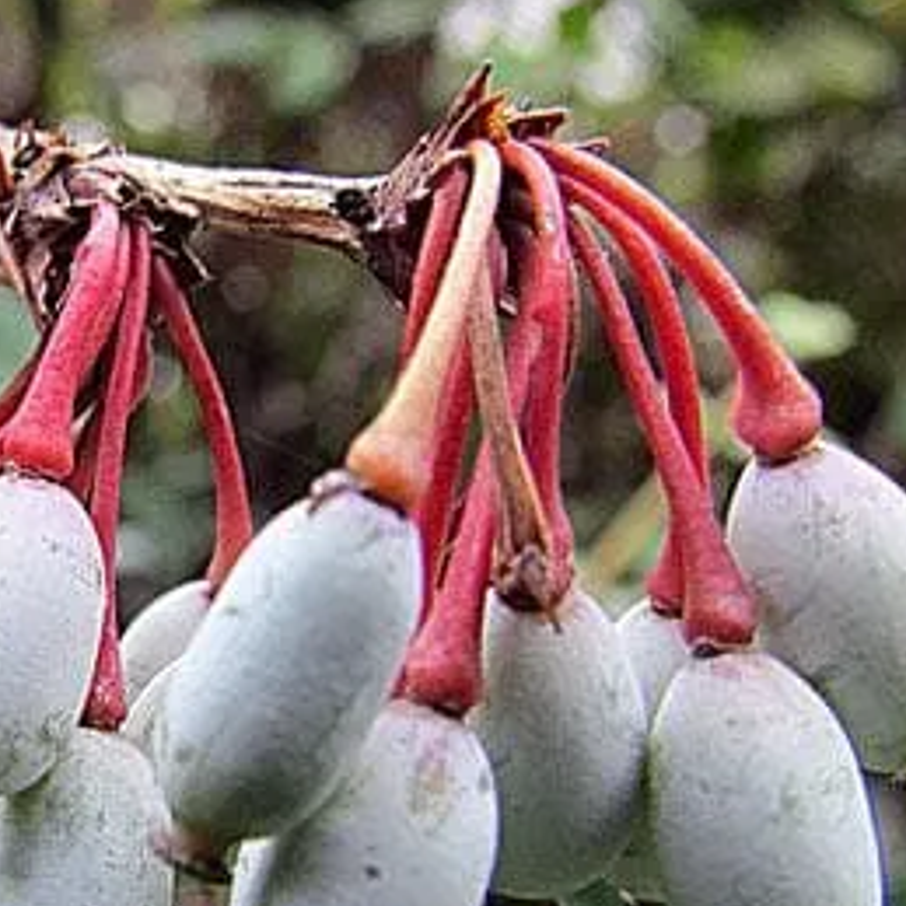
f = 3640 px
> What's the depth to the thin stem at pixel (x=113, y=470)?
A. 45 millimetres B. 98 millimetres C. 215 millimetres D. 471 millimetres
B
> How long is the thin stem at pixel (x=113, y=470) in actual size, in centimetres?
1.3 centimetres.
